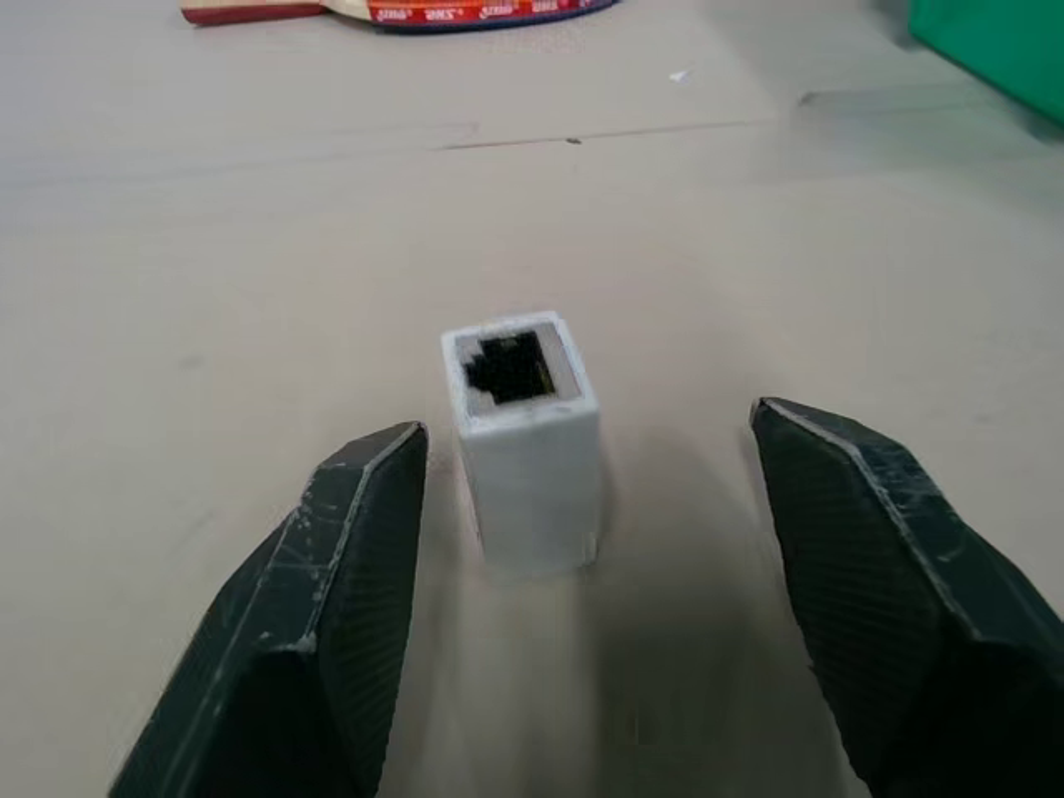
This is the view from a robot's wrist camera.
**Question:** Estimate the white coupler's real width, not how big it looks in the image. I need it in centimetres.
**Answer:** 1.8cm

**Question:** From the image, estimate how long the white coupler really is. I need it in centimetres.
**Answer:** 3.9cm

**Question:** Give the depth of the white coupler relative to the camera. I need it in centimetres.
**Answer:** 8.4cm

